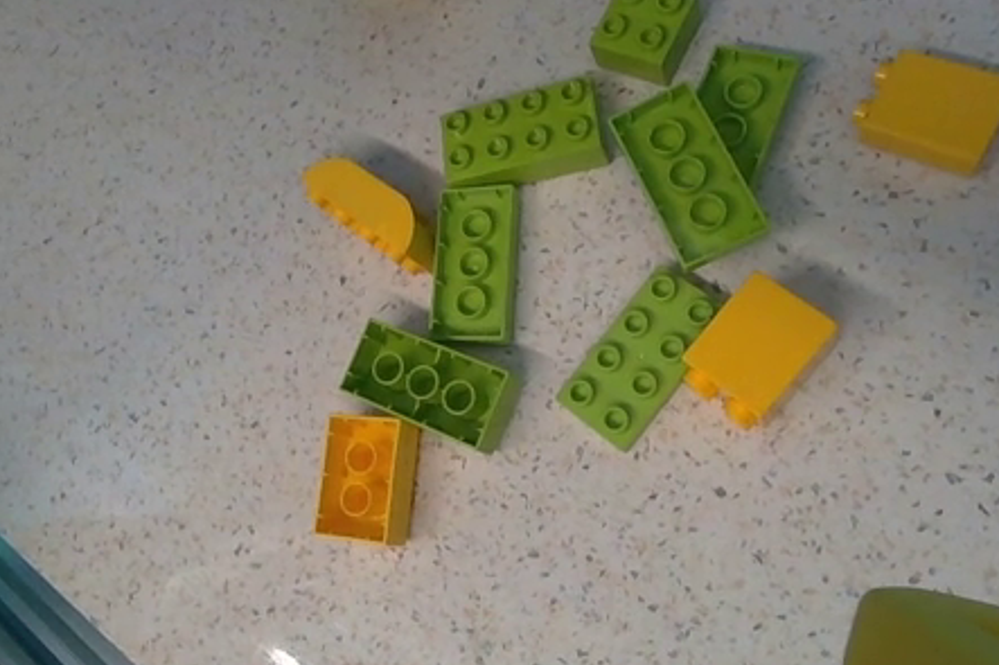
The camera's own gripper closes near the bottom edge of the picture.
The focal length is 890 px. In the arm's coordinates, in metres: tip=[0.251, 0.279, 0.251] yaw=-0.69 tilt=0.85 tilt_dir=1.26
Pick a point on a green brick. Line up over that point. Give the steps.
Green brick: pixel (711, 213)
Spot straight below the gripper: (682, 605)
Gap right in the image ≈ 0.026 m
Gap up in the image ≈ 0.132 m
Image right, in the arm's axes = (cos(yaw), sin(yaw)) = (cos(-0.69), sin(-0.69)) = (0.771, -0.637)
Image up, in the arm's axes = (-sin(yaw), cos(yaw)) = (0.637, 0.771)
Move = gap right · image right + gap up · image up = 0.026 · (0.771, -0.637) + 0.132 · (0.637, 0.771) = (0.104, 0.085) m
Goal = tip + move = (0.251, 0.279) + (0.104, 0.085) = (0.355, 0.364) m
Distance to move = √(0.104² + 0.085²) = 0.134 m
Lined up before the move (within 0.02 m)? 0.134 ≥ 0.02, so no
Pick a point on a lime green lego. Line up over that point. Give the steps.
Lime green lego: pixel (474, 269)
Spot straight below the gripper: (682, 605)
Gap right in the image ≈ -0.066 m
Gap up in the image ≈ 0.131 m
Image right, in the arm's axes = (cos(yaw), sin(yaw)) = (cos(-0.69), sin(-0.69)) = (0.771, -0.637)
Image up, in the arm's axes = (-sin(yaw), cos(yaw)) = (0.637, 0.771)
Move = gap right · image right + gap up · image up = -0.066 · (0.771, -0.637) + 0.131 · (0.637, 0.771) = (0.033, 0.143) m
Goal = tip + move = (0.251, 0.279) + (0.033, 0.143) = (0.284, 0.422) m
Distance to move = √(0.033² + 0.143²) = 0.147 m
Lined up before the move (within 0.02 m)? 0.147 ≥ 0.02, so no
